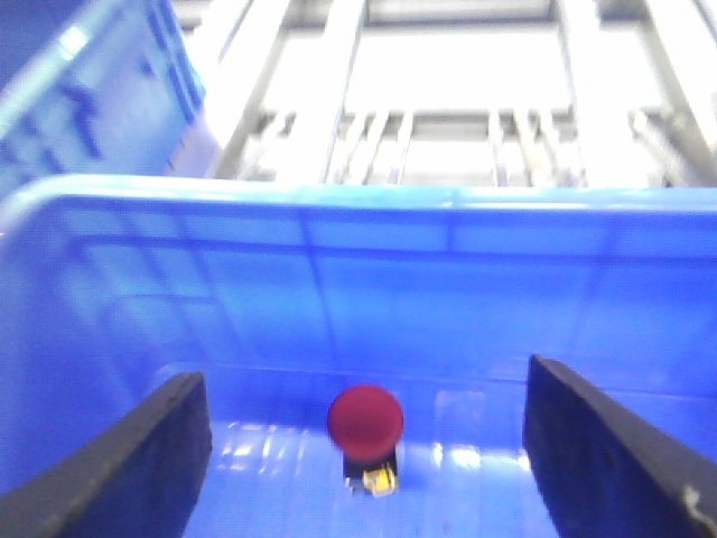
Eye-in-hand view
**Question:** Moving the blue crate near (103, 100) toward the red button: is that a move to the left or to the right in this view?
**Answer:** right

**Question:** Going by the picture alone, is the blue crate near (103, 100) up or down from the red button? One word.
**Answer:** up

**Question:** The red button is the goal; which way does the blue crate near (103, 100) move relative to the camera: farther or closer?
**Answer:** closer

**Question:** Looking at the gripper camera image, is the red button narrower than 2 inches?
**Answer:** yes

